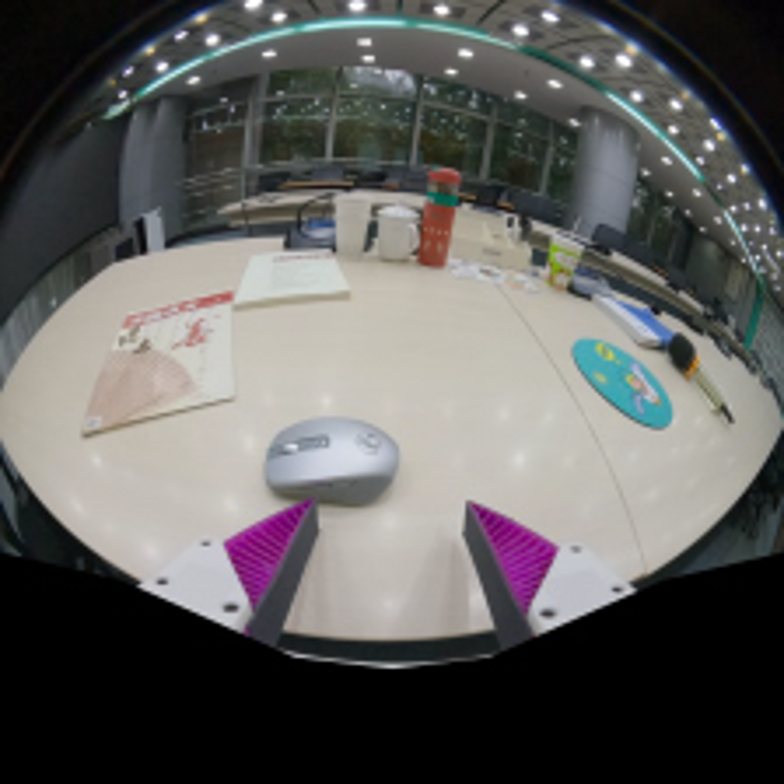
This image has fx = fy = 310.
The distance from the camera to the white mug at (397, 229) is 55.8 centimetres.
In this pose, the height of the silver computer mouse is 3.6 centimetres.
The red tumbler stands 20.3 centimetres high.
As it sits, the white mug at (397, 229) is 11.0 centimetres tall.
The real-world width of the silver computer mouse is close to 6.0 centimetres.
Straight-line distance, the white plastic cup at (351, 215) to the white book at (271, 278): 21.0 centimetres.
